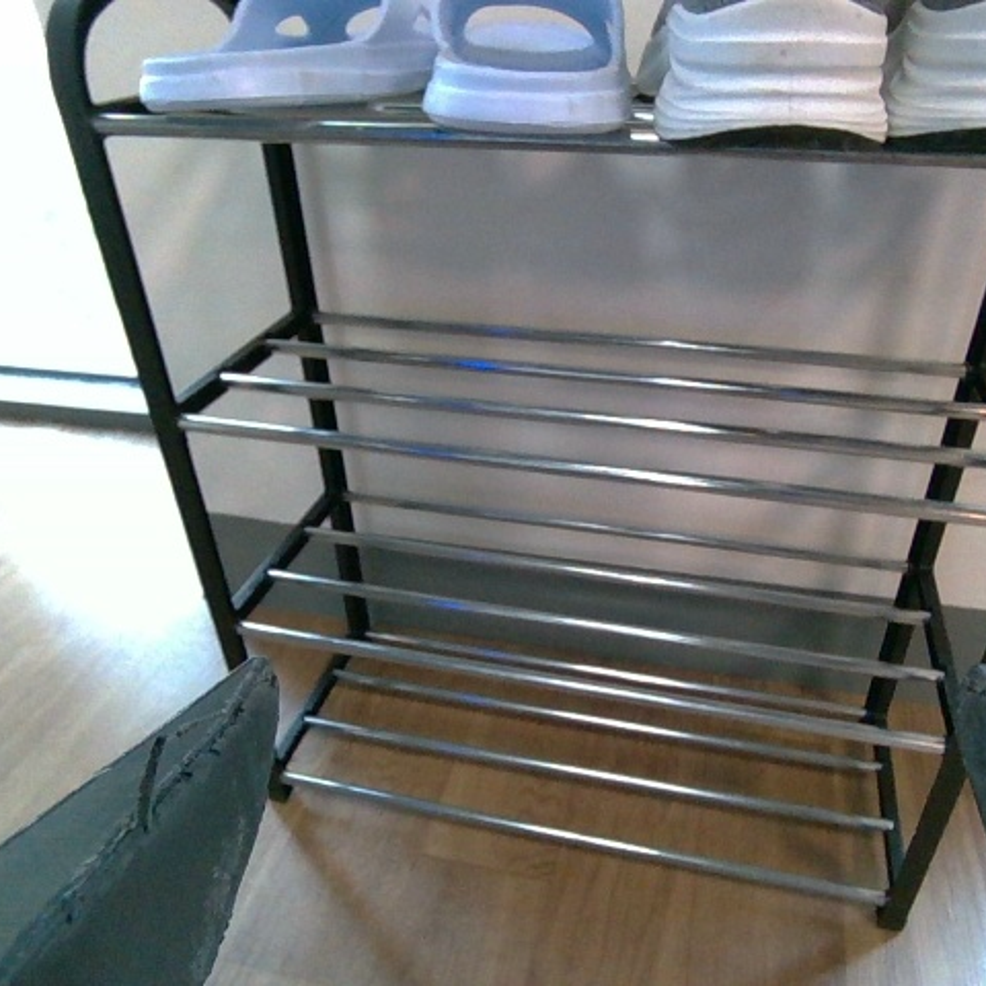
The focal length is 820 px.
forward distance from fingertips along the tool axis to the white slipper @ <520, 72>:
31.5 centimeters
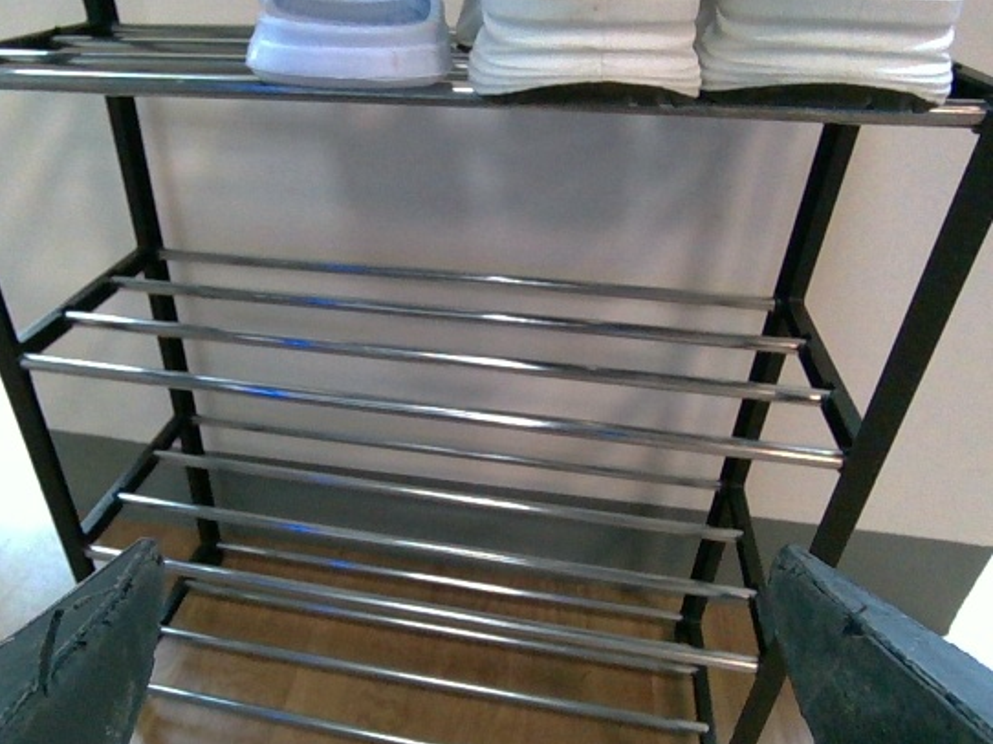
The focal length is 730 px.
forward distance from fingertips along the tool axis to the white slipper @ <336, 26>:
27.4 centimeters
